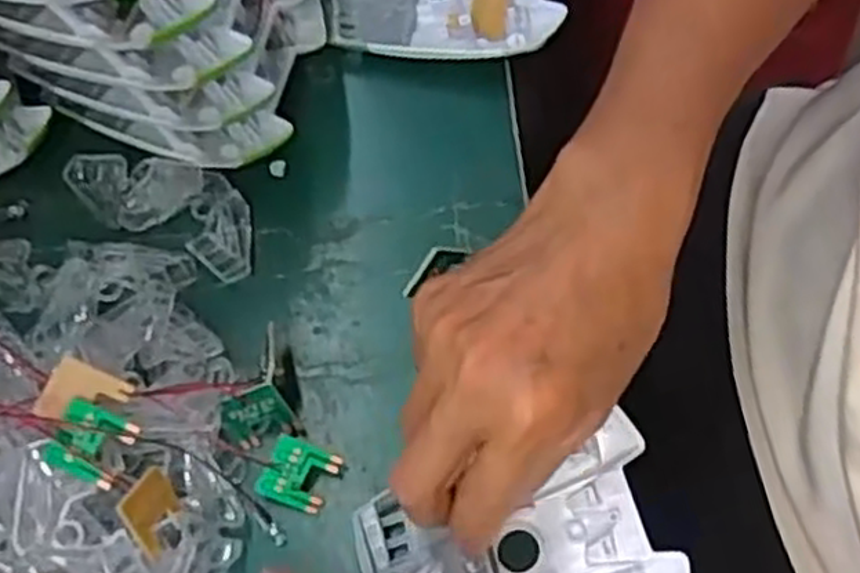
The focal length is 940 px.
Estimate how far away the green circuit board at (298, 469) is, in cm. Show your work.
Edge pixels: (307, 438), (271, 505)
Actual size ≈ 2.9 cm
Size in the image = √((307 − 271)² + (505 − 438)²) = 76 px
Depth = focal length × actual size / size in the image = 940 × 2.9 / 76 = 35.9 cm
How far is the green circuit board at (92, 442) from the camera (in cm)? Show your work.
Edge pixels: (42, 445), (119, 472)
Actual size ≈ 2.8 cm
Size in the image = √((119 − 42)² + (472 − 445)²) = 82 px
Depth = focal length × actual size / size in the image = 940 × 2.8 / 82 = 32.1 cm
